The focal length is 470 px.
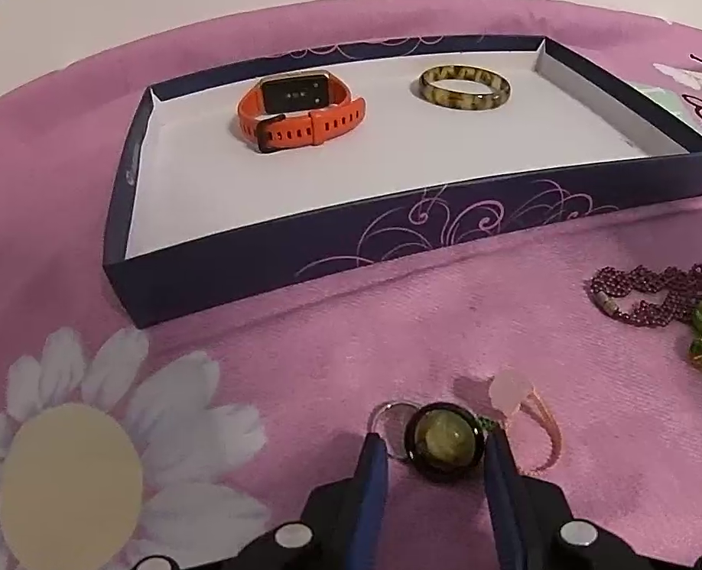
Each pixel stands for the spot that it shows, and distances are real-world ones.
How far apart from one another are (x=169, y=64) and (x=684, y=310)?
39.1 centimetres

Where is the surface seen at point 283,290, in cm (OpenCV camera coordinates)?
(-2.5, 0.2, 17.4)

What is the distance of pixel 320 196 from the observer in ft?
0.70

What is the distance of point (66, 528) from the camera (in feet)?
0.37

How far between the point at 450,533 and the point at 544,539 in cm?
4.4

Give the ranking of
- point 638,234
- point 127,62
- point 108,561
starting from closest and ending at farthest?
point 108,561 < point 638,234 < point 127,62

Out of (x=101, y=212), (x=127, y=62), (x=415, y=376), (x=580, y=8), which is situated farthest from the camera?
(x=580, y=8)

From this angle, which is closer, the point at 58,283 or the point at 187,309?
the point at 187,309

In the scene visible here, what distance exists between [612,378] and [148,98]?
297 mm

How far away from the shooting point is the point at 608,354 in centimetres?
14.5

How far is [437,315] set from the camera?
0.16m

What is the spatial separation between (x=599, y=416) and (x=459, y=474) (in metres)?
0.05

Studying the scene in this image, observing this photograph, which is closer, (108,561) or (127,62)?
(108,561)

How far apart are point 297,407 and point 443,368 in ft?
0.16

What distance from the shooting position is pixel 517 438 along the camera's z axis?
0.13m

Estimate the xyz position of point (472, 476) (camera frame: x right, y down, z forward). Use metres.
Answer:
(0.033, 0.053, 0.120)

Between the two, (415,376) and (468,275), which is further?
(468,275)

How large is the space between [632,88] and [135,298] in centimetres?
30.5

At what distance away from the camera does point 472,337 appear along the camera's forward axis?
0.507 ft

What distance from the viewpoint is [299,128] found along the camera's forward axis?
9.35 inches

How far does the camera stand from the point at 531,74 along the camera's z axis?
0.33 m

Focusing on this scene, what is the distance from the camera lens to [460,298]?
16.7 cm

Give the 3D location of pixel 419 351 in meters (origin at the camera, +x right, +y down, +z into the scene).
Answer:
(0.022, 0.022, 0.152)
